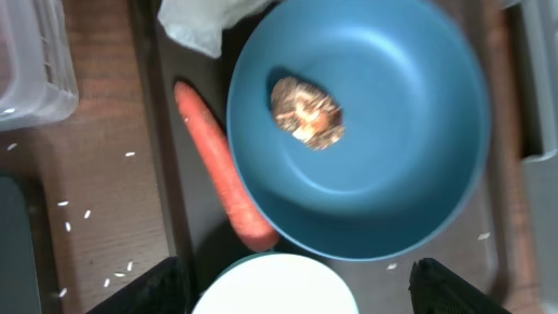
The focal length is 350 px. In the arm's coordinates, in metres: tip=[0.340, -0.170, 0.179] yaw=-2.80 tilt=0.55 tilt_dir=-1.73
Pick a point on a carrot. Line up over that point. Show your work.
Carrot: at (258, 234)
Spot straight below the gripper: (237, 205)
Error right in the image: about 0.016 m
Error up in the image: about -0.022 m
Image right, in the arm's axes = (cos(yaw), sin(yaw)) = (cos(-2.80), sin(-2.80)) = (-0.942, -0.335)
Image up, in the arm's axes = (-sin(yaw), cos(yaw)) = (0.335, -0.942)
Move = error right * image right + error up * image up = 0.016 * (-0.942, -0.335) + (-0.022) * (0.335, -0.942) = (-0.022, 0.015) m
New position = tip + move = (0.340, -0.170) + (-0.022, 0.015) = (0.318, -0.155) m
Distance to move = sqrt((-0.022)^2 + 0.015^2) = 0.027 m
Lined up to begin with (within 0.02 m)? 0.027 >= 0.02, so no
